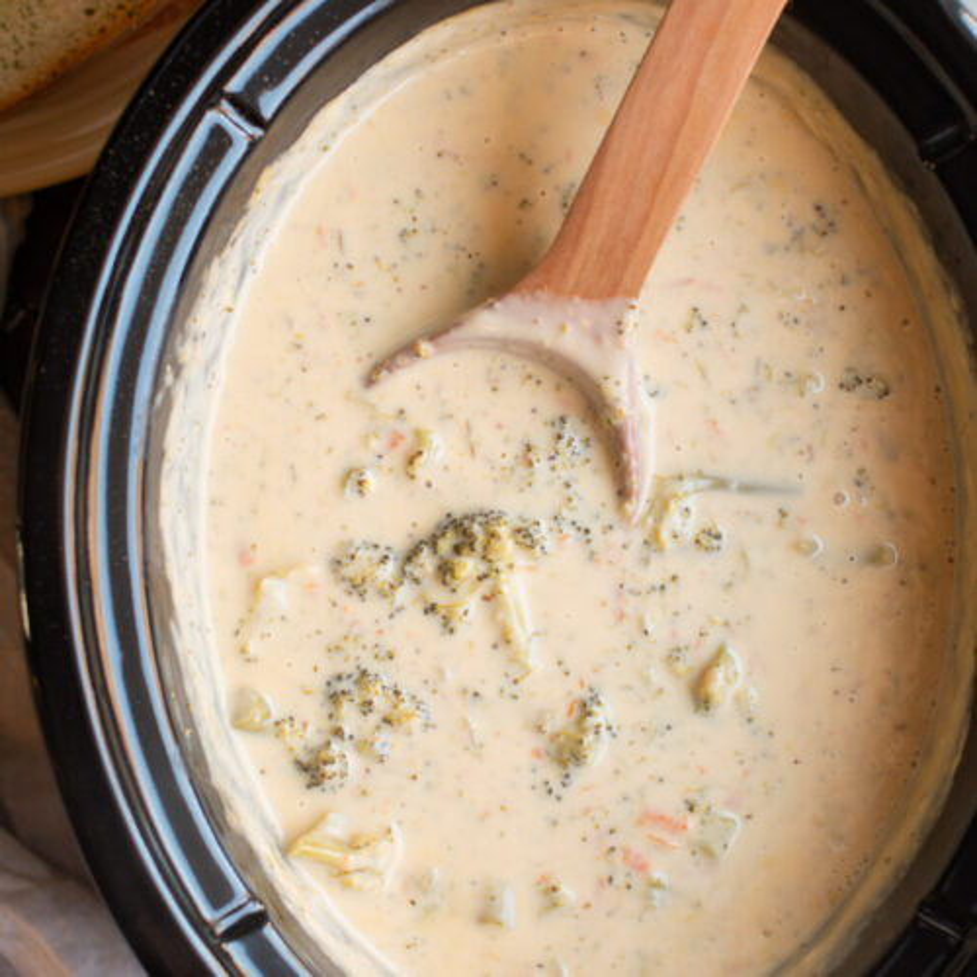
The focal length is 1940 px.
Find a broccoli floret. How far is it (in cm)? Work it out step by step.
Pixel: (366, 716)
Edge pixels: (299, 759), (413, 694)
Apparent span = √((413 − 299)² + (759 − 694)²) = 131 px
Real span ≈ 3.4 cm
Distance = focal length × real span / apparent span = 1940 × 3.4 / 131 = 50.4 cm
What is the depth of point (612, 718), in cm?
50.8
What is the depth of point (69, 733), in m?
0.464
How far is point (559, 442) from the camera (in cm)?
50.5
